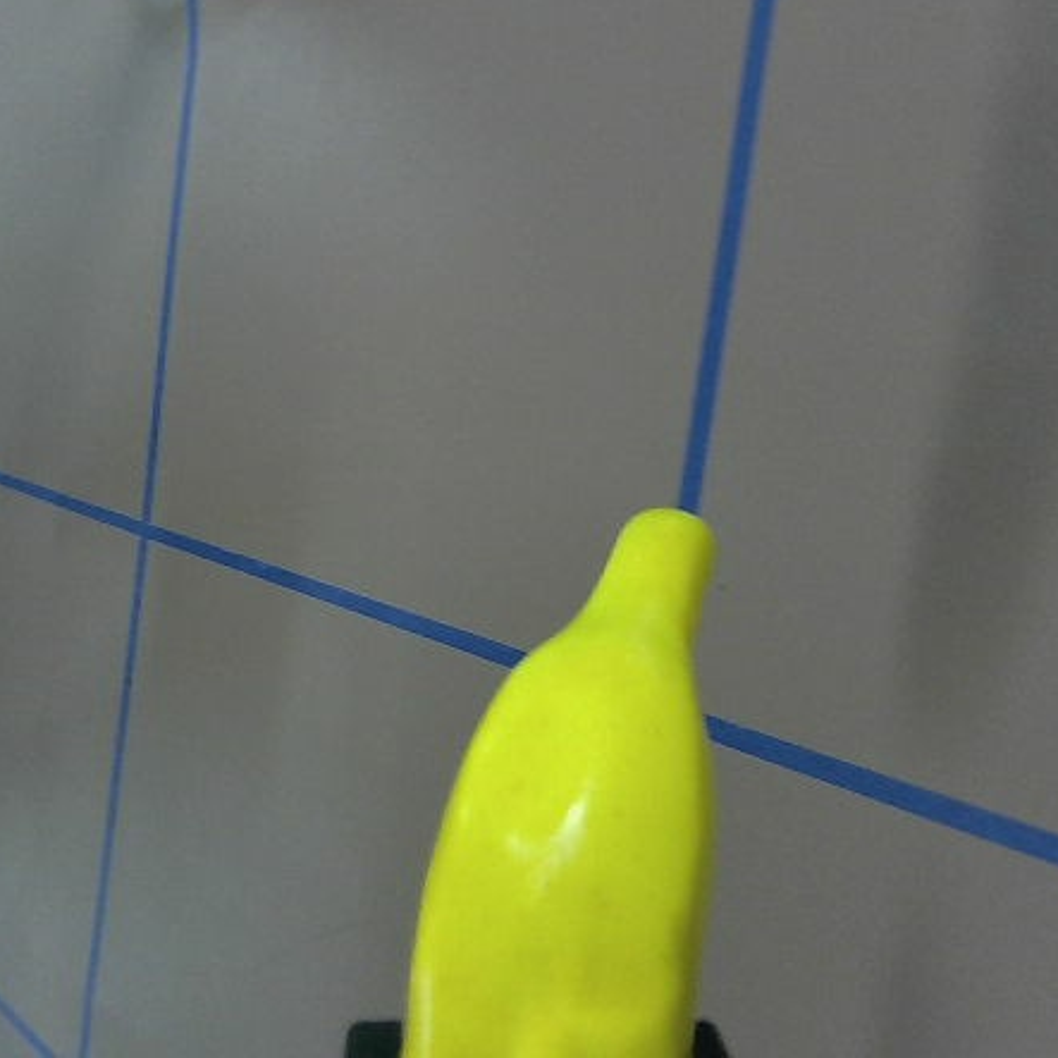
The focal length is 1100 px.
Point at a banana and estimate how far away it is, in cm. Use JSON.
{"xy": [569, 868], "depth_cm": 10.8}
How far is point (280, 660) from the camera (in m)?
0.627
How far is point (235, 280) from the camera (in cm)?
66.7
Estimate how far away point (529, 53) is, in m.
0.517
